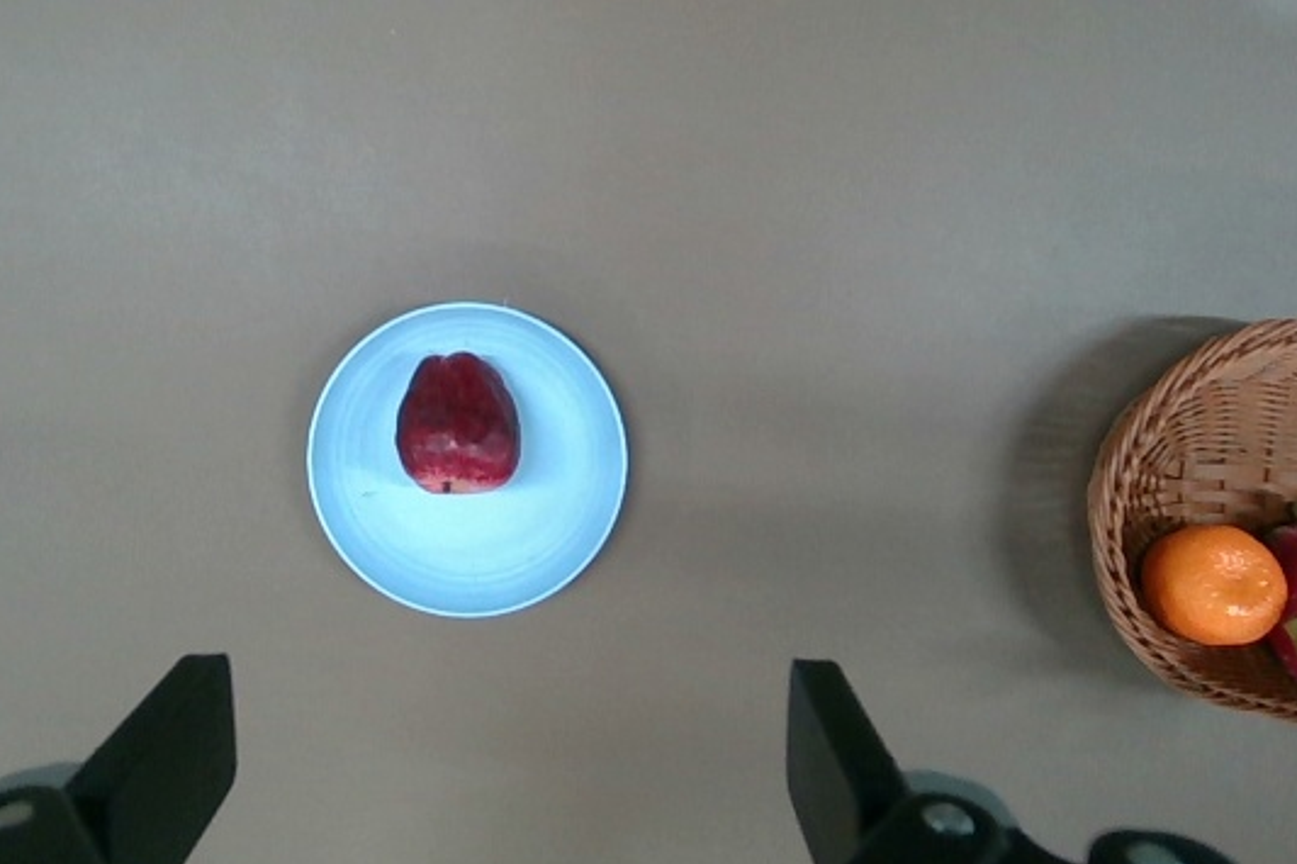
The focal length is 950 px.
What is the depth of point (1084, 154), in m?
0.605
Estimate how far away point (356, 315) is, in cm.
60.4
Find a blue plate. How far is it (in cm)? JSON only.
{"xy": [490, 553], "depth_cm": 60.9}
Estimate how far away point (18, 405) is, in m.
0.605
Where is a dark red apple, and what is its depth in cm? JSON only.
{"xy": [456, 432], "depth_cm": 53.6}
